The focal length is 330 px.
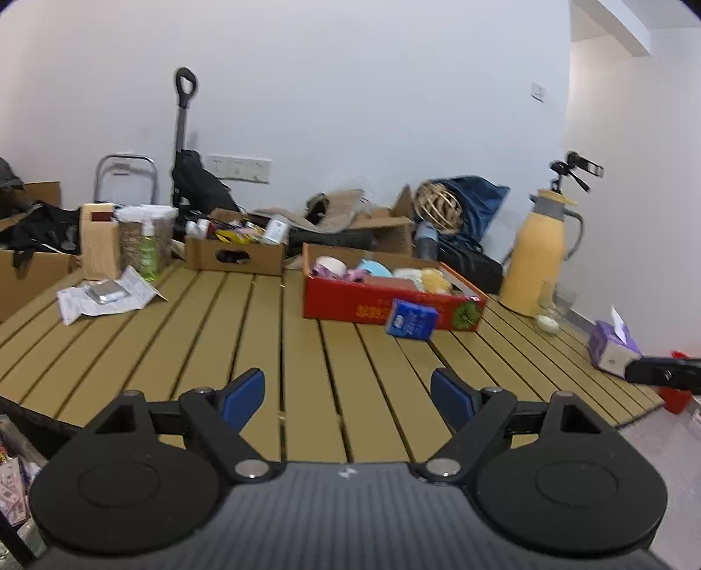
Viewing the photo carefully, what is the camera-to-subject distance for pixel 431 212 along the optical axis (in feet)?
3.801

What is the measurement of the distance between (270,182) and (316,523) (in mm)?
1242

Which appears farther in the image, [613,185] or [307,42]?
[613,185]

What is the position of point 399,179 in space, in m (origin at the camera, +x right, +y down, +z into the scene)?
(0.202, -0.447, 1.242)

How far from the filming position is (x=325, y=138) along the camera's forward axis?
3.733 ft

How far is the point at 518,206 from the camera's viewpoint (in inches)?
54.03

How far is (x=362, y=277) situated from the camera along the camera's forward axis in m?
0.602

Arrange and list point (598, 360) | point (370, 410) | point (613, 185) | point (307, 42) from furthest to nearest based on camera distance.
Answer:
point (613, 185), point (307, 42), point (598, 360), point (370, 410)

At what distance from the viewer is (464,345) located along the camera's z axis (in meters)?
0.518

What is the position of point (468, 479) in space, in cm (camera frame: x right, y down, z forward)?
(2.6, 4.0, 5.8)

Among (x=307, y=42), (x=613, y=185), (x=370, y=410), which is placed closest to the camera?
(x=370, y=410)

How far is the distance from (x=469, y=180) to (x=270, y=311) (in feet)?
3.187

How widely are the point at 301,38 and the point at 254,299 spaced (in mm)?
1071

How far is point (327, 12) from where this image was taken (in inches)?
36.82

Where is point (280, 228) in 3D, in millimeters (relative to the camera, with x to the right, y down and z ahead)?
(-145, -134, 672)

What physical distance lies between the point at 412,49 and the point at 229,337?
1293 mm

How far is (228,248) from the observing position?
63.0cm

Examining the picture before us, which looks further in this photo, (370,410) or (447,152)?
(447,152)

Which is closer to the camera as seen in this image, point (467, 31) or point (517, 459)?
point (517, 459)

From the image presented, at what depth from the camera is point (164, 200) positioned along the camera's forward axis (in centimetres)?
109.3

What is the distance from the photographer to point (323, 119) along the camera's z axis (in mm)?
1109

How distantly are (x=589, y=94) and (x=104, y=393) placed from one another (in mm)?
2311

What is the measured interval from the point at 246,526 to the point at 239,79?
1.325 m
